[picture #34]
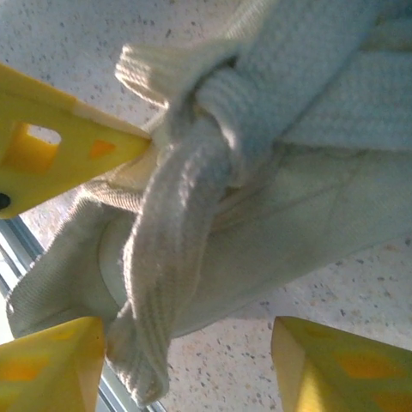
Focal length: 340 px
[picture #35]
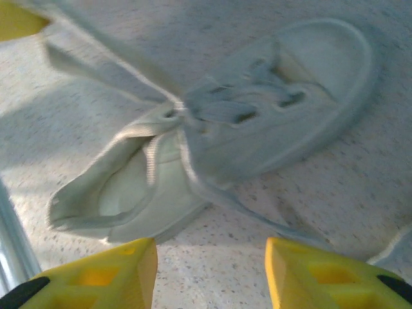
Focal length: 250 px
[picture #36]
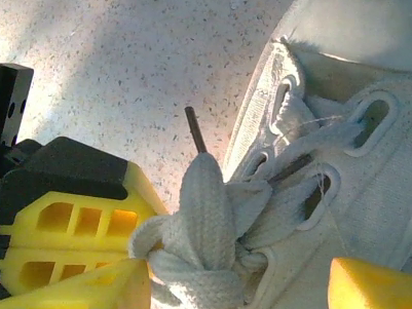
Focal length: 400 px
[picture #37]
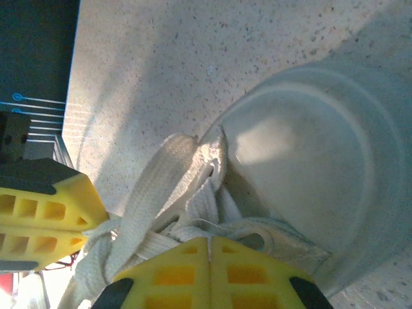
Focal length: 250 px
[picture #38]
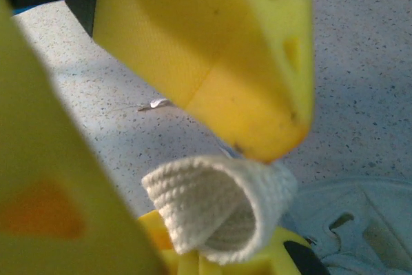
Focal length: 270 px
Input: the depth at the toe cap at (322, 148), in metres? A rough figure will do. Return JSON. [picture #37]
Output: {"answer_m": 0.08}
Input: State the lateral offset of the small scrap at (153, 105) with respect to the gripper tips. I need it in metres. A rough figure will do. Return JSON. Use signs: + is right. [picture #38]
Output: {"right_m": -0.05}
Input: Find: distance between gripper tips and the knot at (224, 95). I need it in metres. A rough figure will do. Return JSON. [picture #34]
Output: {"answer_m": 0.06}
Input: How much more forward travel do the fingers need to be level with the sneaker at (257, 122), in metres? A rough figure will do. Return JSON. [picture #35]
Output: {"answer_m": 0.08}
